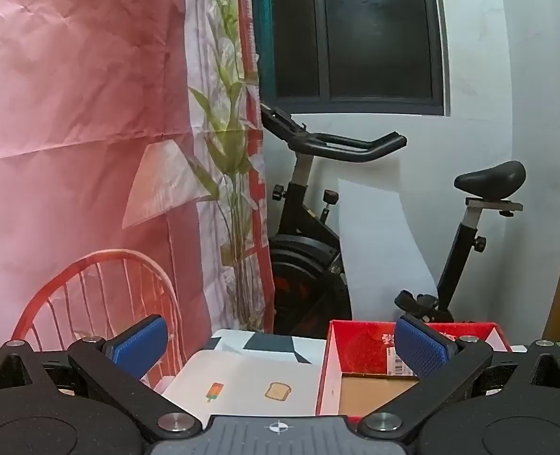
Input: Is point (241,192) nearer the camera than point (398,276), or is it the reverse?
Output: point (241,192)
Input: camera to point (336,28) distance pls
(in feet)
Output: 5.5 feet
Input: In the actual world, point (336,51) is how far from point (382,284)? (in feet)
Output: 4.0 feet
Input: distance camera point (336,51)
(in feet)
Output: 5.5 feet
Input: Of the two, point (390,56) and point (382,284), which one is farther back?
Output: point (390,56)
